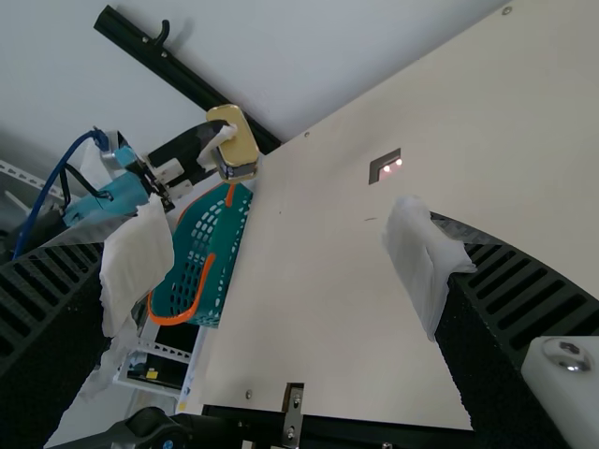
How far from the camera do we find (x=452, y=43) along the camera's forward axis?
2.056ft

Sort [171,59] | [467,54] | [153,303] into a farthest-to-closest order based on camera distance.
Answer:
[153,303], [171,59], [467,54]

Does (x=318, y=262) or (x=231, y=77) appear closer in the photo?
(x=318, y=262)

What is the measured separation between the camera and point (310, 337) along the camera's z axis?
551mm

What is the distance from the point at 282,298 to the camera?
25.31 inches

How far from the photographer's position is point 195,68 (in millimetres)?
828

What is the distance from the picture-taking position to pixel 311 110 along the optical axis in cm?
87.5

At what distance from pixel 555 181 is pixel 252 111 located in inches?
27.14

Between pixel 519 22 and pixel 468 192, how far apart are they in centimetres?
28.5

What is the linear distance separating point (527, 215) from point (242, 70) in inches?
25.62

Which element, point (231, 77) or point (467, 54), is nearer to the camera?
point (467, 54)

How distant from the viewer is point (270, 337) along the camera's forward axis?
0.62m

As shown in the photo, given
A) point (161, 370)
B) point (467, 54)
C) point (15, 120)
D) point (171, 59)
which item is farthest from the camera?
point (161, 370)

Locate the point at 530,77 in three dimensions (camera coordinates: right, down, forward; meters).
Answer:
(0.301, -0.193, 0.476)

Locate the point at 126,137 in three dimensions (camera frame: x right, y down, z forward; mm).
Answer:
(-508, -256, 1070)

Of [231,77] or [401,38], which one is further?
[231,77]

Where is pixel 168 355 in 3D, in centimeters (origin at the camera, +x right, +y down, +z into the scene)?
(-48.7, 48.3, 134.4)

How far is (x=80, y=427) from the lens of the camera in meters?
2.28

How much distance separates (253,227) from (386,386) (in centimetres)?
49.6

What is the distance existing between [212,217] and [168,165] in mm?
651

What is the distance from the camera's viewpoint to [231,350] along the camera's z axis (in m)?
0.68

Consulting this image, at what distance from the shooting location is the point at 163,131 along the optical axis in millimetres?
1023

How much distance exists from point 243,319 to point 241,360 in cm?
8.0
